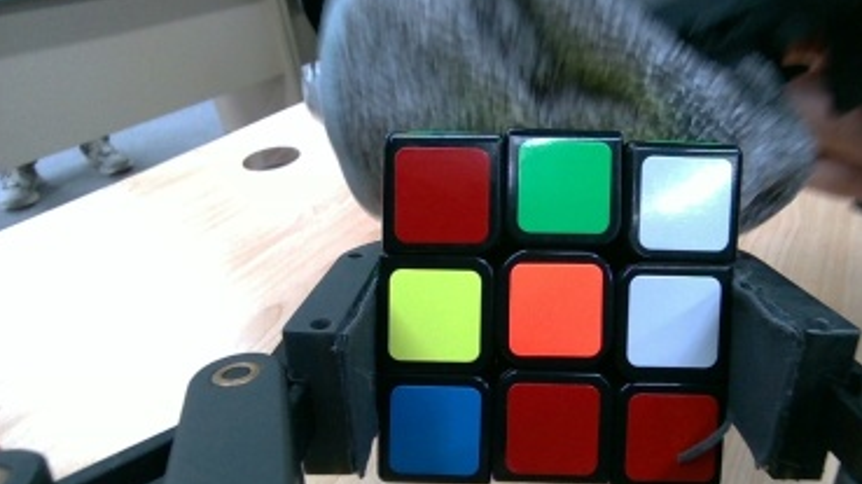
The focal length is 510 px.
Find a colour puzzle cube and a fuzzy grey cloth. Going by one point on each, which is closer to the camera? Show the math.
Colour puzzle cube: at (561, 230), depth ~ 8.7 cm
Fuzzy grey cloth: at (452, 59), depth ~ 11.8 cm
Compare the depths: 8.7 < 11.8
Answer: colour puzzle cube
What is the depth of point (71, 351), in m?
0.263
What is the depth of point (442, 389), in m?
0.089
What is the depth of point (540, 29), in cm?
11.5
